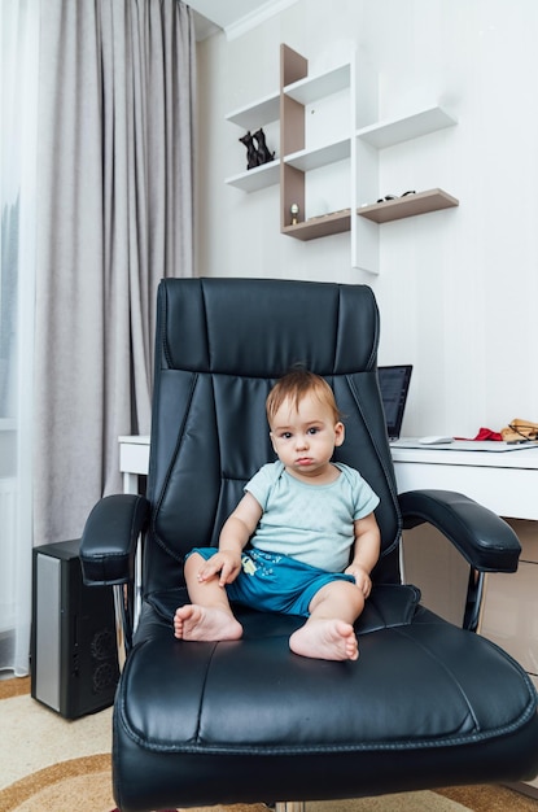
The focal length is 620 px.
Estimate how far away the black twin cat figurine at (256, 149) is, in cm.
238.9
